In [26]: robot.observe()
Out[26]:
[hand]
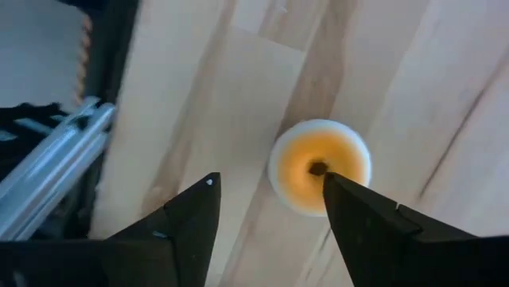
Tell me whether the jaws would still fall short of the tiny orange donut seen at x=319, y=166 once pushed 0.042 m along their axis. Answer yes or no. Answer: no
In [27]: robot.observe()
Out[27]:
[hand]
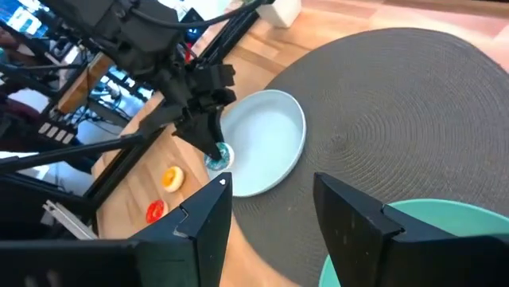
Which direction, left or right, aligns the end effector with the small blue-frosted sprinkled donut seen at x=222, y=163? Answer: left
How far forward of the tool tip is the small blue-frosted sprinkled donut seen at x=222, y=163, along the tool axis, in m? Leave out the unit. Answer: 0.264
